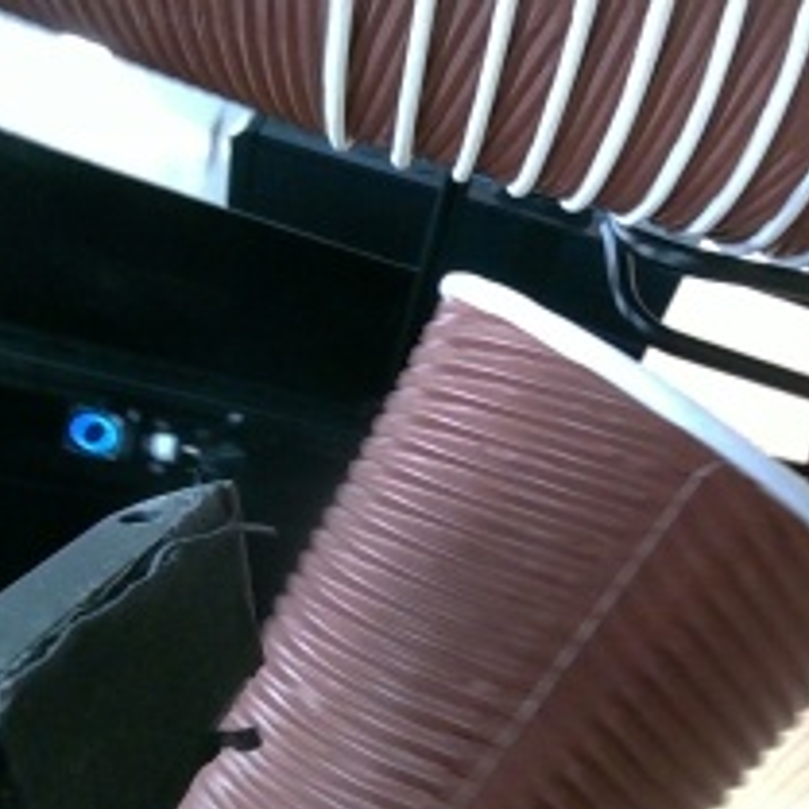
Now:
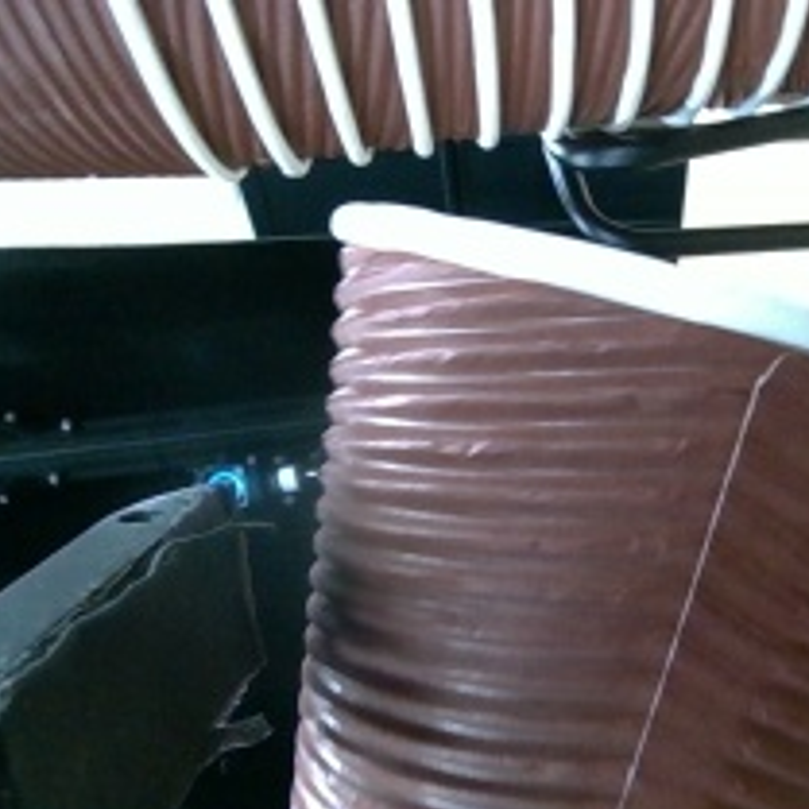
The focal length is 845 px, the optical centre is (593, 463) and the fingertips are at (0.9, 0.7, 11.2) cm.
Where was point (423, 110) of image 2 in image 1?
[541, 159]
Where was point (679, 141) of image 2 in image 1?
[729, 267]
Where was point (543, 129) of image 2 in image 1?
[624, 214]
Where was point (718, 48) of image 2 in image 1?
[796, 208]
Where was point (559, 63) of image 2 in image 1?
[669, 168]
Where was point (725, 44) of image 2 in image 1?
[803, 207]
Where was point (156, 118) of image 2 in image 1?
[317, 70]
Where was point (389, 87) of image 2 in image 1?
[524, 129]
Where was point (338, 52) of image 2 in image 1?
[499, 83]
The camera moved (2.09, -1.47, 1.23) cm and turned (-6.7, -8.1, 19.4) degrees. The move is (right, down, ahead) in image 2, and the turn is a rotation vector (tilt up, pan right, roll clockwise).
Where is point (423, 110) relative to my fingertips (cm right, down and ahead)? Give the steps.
In image 1: (541, 159)
Lens distortion: small
Corrected for the turn = (541, 159) rotated by (6.7, 8.1, -19.4) degrees = (539, 63)
Parallax in x = 539 − 423 = 116 px
Pixels from centre = 539 − 593 = -54 px
Depth = (focal length × move right − pixels from centre × move ahead) ÷ parallax = (845 × 2.09 − (-54) × 1.23) ÷ 116 = (1766.05 − (-66.42)) ÷ 116 = 1832.47 ÷ 116 = 15.8 cm
Right of the camera = (x − centre x) × depth ÷ focal length = (423 − 593) × 15.8 ÷ 845 = -3.2 cm
Down from the camera = (y − centre y) × depth ÷ focal length = (110 − 463) × 15.8 ÷ 845 = -6.6 cm
Offset = (right, down, depth) − fingertips = (-3.2, -6.6, 15.8) − (0.9, 0.7, 11.2) = (-4.1, -7.3, 4.6) cm
If I closed now, would that point be between the fingertips? no
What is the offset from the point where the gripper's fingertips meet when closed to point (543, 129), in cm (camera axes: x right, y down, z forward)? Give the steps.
In image 1: (624, 214)
Lens distortion: small
Corrected for the turn = (624, 214) rotated by (6.7, 8.1, -19.4) degrees = (640, 85)
Parallax in x = 640 − 543 = 97 px
Pixels from centre = 640 − 593 = 47 px
Depth = (focal length × move right − pixels from centre × move ahead) ÷ parallax = (845 × 2.09 − 47 × 1.23) ÷ 97 = (1766.05 − 57.81) ÷ 97 = 1708.24 ÷ 97 = 17.6 cm
Right of the camera = (x − centre x) × depth ÷ focal length = (543 − 593) × 17.6 ÷ 845 = -1.0 cm
Down from the camera = (y − centre y) × depth ÷ focal length = (129 − 463) × 17.6 ÷ 845 = -7.0 cm
Offset = (right, down, depth) − fingertips = (-1.0, -7.0, 17.6) − (0.9, 0.7, 11.2) = (-1.9, -7.7, 6.4) cm
If I closed now, would that point be between the fingertips? no
